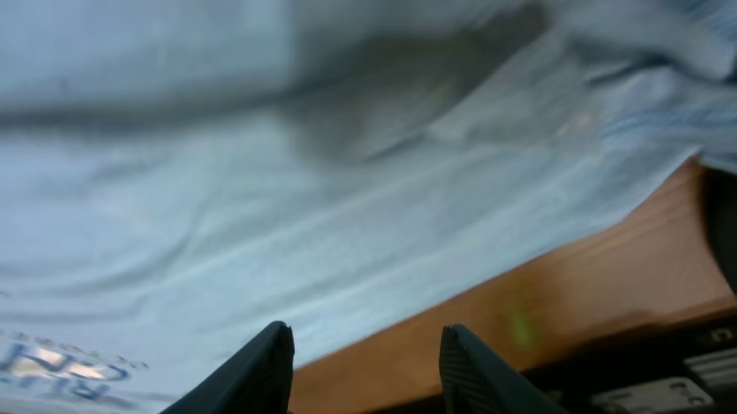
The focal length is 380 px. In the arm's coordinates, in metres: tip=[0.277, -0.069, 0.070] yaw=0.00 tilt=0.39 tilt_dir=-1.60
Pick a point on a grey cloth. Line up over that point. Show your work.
Grey cloth: at (295, 161)
Spot straight below the gripper: (368, 153)
Offset right in the picture: about -0.029 m
Offset up in the picture: about -0.005 m
Picture right, in the arm's axes = (cos(yaw), sin(yaw)) = (cos(0.00), sin(0.00)) = (1.000, 0.000)
Picture up, in the arm's axes = (-sin(yaw), cos(yaw)) = (0.000, 1.000)
Move = offset right * picture right + offset up * picture up = -0.029 * (1.000, 0.000) + (-0.005) * (0.000, 1.000) = (-0.029, -0.005) m
New position = tip + move = (0.277, -0.069) + (-0.029, -0.005) = (0.248, -0.074) m
Length of the move = sqrt((-0.029)^2 + (-0.005)^2) = 0.029 m
Lined up before moving (within 0.02 m)? 0.029 >= 0.02, so no
